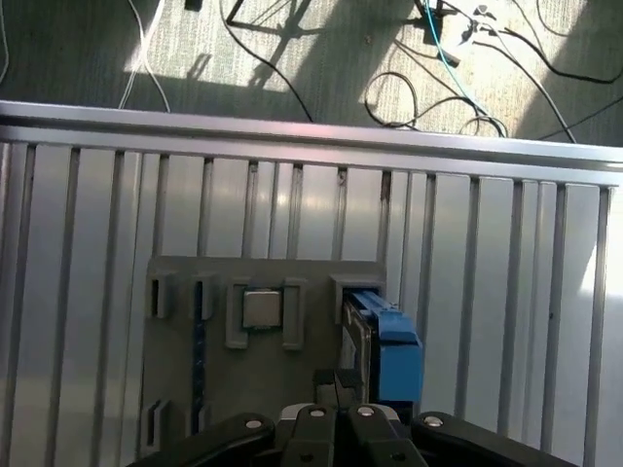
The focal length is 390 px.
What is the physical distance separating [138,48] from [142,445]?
4.040 feet

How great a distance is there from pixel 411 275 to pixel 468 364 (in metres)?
0.10

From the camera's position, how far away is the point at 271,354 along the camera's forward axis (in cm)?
33.1

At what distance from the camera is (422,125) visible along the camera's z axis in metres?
1.20

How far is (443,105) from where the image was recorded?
1.21m

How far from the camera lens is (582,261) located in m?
0.35

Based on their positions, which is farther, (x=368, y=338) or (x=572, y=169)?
(x=572, y=169)

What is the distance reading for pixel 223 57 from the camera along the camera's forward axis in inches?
47.11

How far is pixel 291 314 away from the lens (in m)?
0.33

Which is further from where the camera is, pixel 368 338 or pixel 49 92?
pixel 49 92

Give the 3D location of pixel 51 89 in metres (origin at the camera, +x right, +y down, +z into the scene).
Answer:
(-0.806, -0.463, 1.193)

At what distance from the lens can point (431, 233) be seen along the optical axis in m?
0.35

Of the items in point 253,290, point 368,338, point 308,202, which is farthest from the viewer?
point 308,202

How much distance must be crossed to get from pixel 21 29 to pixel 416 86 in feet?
4.09

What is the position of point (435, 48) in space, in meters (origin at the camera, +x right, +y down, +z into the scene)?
(0.397, -0.597, 1.204)

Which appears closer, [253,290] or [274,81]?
[253,290]

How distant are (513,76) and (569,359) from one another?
114.4 cm

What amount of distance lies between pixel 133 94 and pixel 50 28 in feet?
1.11

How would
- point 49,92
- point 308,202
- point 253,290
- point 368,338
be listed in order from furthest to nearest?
1. point 49,92
2. point 308,202
3. point 253,290
4. point 368,338

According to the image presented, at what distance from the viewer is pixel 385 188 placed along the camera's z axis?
0.35m

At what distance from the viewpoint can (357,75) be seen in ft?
3.94

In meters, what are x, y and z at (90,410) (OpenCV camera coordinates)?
(-0.194, 0.152, 0.338)

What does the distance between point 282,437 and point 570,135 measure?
4.711ft
